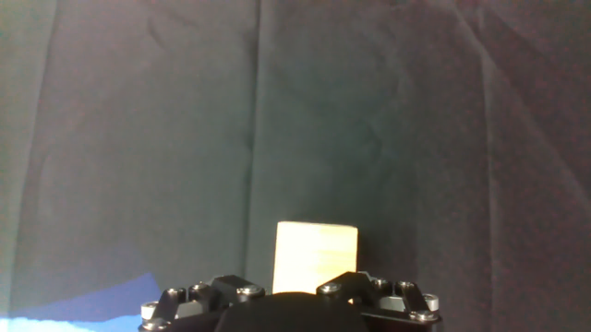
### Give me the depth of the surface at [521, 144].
about 37.4 centimeters

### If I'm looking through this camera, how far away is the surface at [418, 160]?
about 37.7 centimeters

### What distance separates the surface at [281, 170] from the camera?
about 38.2 centimeters

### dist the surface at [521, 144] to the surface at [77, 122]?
about 41.1 centimeters

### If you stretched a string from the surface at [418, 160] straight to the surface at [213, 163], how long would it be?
about 18.7 centimeters

